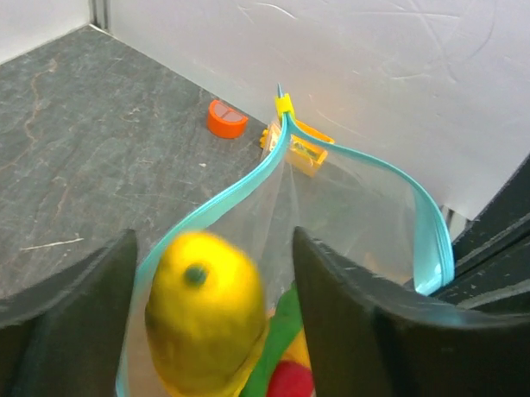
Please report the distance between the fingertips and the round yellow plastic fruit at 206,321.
approximately 36 millimetres
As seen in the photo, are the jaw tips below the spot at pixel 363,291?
no
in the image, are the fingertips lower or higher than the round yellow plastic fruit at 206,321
higher
